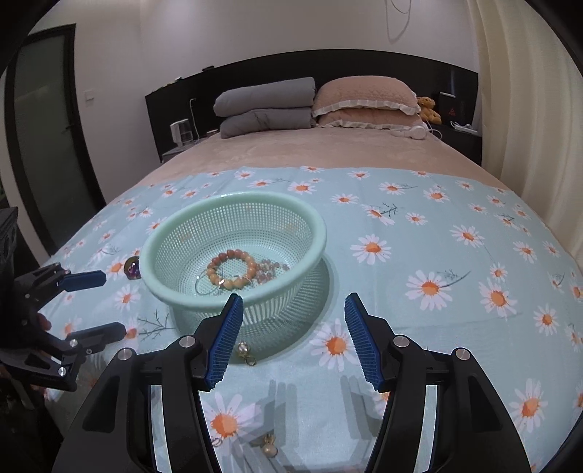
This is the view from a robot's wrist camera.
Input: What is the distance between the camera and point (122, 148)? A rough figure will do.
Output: ~146 centimeters
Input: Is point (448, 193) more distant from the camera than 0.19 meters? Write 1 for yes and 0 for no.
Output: 1
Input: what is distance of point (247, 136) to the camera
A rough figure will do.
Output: ~121 centimeters
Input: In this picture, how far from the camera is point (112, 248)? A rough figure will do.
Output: ~37 centimeters
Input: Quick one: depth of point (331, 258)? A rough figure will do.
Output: ~29 centimeters
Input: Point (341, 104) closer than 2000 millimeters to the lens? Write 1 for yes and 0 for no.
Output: 1
